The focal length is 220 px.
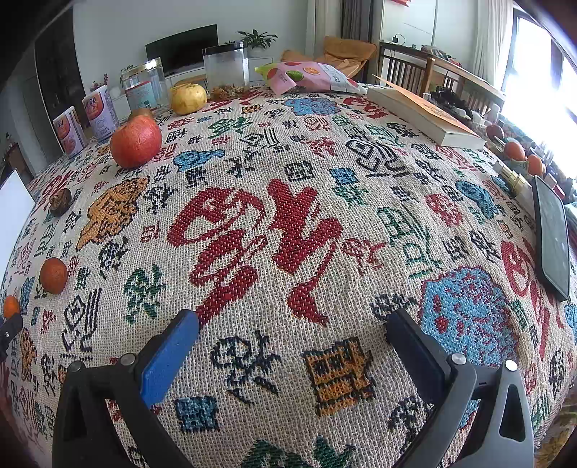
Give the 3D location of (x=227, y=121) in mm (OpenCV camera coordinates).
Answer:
(-91, -179, 267)

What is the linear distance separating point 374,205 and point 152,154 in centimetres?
24.7

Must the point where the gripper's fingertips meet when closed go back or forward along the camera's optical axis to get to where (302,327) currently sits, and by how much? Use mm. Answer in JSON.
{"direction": "back", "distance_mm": 21}

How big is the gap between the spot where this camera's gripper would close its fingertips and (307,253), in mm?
35

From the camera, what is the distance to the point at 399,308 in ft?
0.364

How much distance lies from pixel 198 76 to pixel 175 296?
2733 millimetres

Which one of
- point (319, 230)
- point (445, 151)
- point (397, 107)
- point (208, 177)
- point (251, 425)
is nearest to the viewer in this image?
point (251, 425)

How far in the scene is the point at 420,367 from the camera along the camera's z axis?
2.67 inches

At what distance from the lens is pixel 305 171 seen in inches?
7.18

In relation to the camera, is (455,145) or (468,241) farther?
(455,145)

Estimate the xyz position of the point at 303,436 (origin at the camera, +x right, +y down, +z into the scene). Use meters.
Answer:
(0.005, 0.087, 0.075)

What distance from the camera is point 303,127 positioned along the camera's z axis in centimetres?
24.0

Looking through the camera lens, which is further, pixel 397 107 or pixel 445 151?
pixel 397 107

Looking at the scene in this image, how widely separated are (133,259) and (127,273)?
12mm

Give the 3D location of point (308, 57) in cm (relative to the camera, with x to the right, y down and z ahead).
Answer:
(15.4, -176.2, 148.7)

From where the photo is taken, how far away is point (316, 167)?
0.184 metres

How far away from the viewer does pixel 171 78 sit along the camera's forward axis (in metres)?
1.704

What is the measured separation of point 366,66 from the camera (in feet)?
5.209

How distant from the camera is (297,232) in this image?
14.5cm

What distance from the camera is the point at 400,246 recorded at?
0.136 metres

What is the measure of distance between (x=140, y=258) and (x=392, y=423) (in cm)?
18.6

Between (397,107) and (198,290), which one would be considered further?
(397,107)

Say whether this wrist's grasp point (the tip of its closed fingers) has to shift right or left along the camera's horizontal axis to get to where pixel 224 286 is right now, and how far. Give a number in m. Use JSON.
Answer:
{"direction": "left", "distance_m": 0.040}

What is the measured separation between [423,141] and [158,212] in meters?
0.323

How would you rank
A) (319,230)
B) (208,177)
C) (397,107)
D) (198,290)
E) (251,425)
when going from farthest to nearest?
(397,107), (208,177), (319,230), (198,290), (251,425)

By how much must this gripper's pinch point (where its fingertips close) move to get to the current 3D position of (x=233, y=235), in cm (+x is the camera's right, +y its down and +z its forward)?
(-4.0, -4.5, 1.5)

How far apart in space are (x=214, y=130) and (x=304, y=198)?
183 mm
